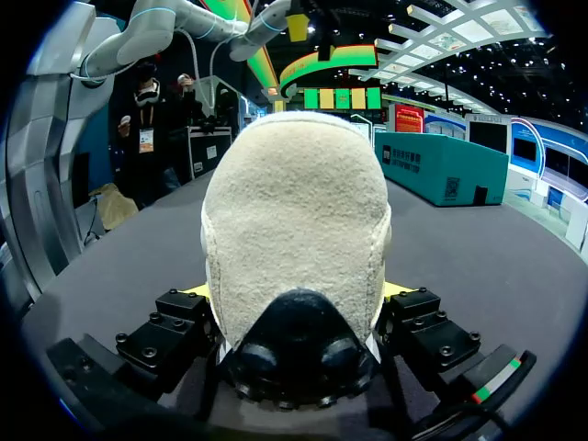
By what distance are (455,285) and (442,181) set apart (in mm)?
248

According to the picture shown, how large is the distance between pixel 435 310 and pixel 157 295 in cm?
19.9

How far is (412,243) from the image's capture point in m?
0.206

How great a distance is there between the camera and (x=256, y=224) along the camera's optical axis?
0.199 ft

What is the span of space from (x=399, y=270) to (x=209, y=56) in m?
6.165

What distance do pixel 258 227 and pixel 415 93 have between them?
873.3 cm

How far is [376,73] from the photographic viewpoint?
5871 mm

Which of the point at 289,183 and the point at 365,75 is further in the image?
the point at 365,75

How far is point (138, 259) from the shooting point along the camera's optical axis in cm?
17.1

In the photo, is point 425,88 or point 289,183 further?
point 425,88

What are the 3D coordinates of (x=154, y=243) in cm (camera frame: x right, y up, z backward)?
(-19.2, -4.4, -20.8)

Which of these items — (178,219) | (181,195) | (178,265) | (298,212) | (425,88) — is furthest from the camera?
(425,88)

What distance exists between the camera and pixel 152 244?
20.5cm

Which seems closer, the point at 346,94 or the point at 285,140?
the point at 285,140

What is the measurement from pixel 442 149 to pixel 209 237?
1.290 feet

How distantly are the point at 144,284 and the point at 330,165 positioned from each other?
19.6 centimetres

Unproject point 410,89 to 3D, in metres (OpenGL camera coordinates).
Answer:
(4.506, 4.885, -5.751)

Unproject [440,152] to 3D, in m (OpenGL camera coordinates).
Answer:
(0.272, 0.113, -0.287)

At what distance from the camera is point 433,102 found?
5596 mm

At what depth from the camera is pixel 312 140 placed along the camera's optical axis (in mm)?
62

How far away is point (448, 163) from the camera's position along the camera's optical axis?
28.0cm

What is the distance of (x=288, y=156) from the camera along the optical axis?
0.201 ft

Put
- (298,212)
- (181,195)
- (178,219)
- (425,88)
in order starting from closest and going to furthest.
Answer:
(298,212) < (178,219) < (181,195) < (425,88)
